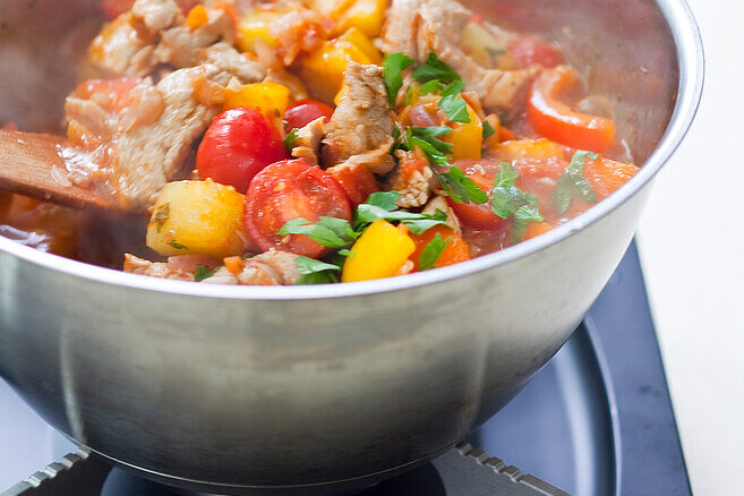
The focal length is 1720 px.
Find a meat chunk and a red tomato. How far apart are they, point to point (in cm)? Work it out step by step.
Meat chunk: pixel (145, 136), depth: about 50.7 cm
Red tomato: pixel (290, 204), depth: about 47.3 cm
Gap across the image: about 4.6 cm
Depth gap = 50.7 - 47.3 = 3.4 cm
Distance = sqrt(gap across the image^2 + depth gap^2) = sqrt(4.6^2 + 3.4^2) = 5.7 cm
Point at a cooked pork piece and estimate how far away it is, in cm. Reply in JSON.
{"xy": [247, 273], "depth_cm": 45.1}
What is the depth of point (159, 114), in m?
0.512
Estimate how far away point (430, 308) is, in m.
0.379
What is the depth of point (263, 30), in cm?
55.0
